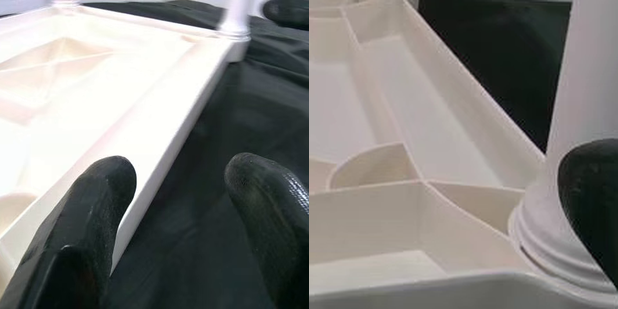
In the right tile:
Relative to the camera, the point at x=323, y=18 sits at a depth of 15in.
The point at x=417, y=215 sits 8in from the camera.
Looking through the camera, the point at x=601, y=182 is about 4in away.
Measured from the camera, the point at x=556, y=258 is 7in away.
The distance between the camera and the point at x=597, y=126 comes out to 6in.
